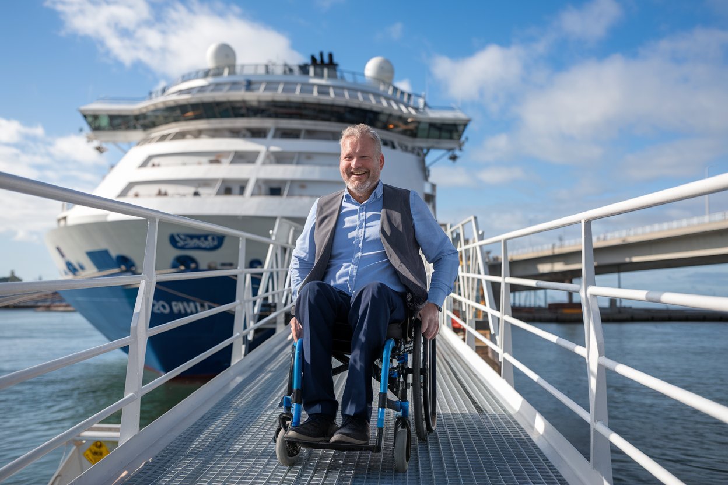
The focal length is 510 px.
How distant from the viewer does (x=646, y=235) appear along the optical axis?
1741 cm

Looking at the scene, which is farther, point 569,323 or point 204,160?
point 569,323

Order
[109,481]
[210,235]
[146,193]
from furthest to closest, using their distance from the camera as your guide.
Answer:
[146,193] > [210,235] > [109,481]

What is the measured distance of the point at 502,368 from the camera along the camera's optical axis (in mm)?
3367

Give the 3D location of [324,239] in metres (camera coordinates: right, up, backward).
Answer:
(-0.18, 0.01, -2.28)

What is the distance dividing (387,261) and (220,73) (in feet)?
48.6

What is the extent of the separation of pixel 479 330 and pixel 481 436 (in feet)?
15.5

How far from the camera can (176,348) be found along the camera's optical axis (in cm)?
943

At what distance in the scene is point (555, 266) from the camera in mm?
23391

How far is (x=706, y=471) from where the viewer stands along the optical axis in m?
4.98

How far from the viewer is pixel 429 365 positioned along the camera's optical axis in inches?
96.7

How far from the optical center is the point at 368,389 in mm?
1938

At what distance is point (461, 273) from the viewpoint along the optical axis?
5.73m

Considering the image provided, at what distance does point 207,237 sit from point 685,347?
45.7ft

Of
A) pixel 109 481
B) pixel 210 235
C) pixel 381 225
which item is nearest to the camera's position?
pixel 109 481

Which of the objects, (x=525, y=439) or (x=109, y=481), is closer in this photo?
(x=109, y=481)

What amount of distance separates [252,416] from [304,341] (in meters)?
0.89

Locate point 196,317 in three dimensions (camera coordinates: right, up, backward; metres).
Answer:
(-0.92, -0.41, -2.82)

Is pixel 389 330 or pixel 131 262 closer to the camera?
pixel 389 330

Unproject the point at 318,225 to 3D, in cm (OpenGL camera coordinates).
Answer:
(-21, 8, -235)

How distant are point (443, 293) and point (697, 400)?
1073 millimetres

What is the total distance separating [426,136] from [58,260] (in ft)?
33.5

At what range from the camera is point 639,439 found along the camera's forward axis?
19.4 ft
